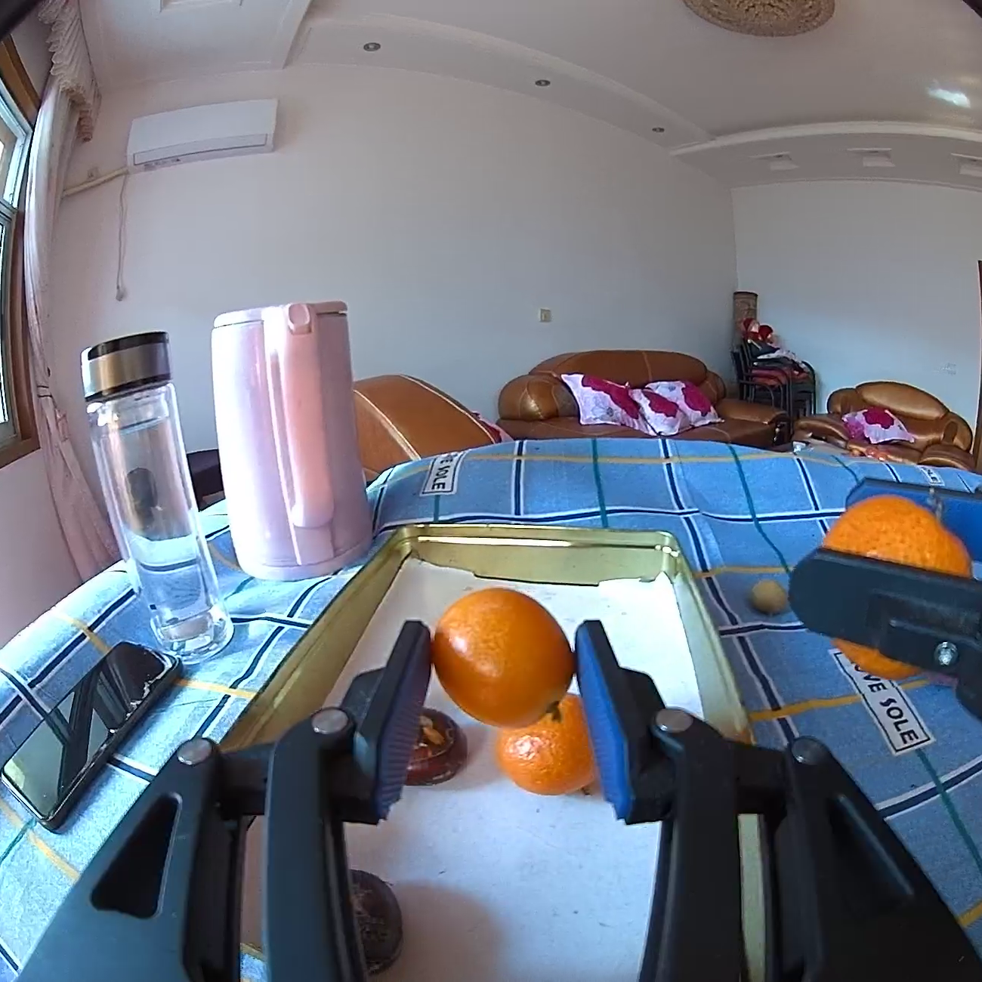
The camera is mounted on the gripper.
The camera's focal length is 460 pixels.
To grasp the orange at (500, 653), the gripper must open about 3.7 cm.
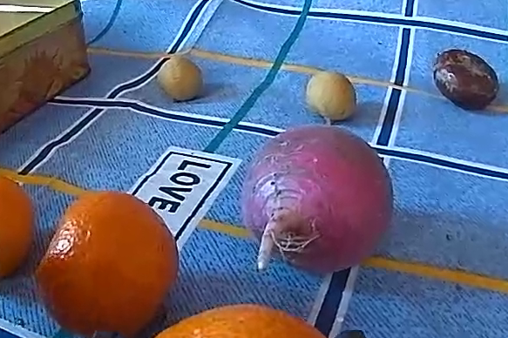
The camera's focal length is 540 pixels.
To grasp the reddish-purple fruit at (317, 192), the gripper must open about 4.9 cm.
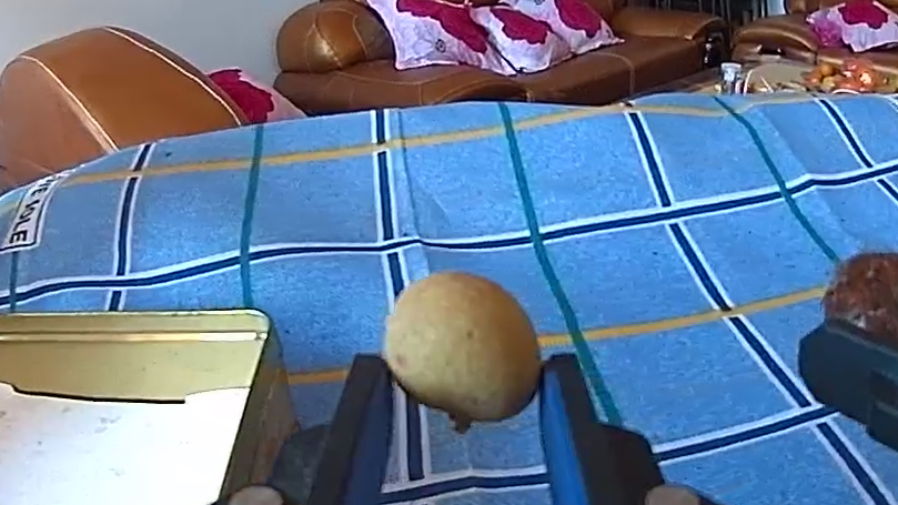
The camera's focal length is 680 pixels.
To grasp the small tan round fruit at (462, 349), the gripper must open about 2.9 cm.
